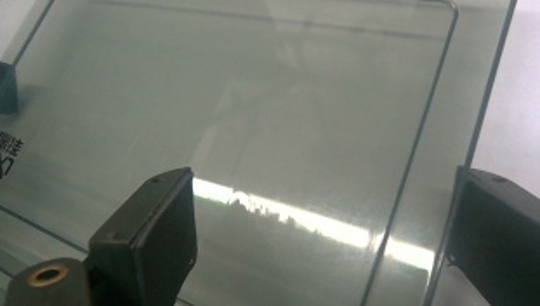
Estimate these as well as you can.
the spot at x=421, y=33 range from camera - 128 millimetres
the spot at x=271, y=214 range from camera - 125 millimetres
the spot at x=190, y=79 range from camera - 156 millimetres
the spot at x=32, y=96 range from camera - 188 millimetres
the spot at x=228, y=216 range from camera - 129 millimetres
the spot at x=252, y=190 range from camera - 130 millimetres
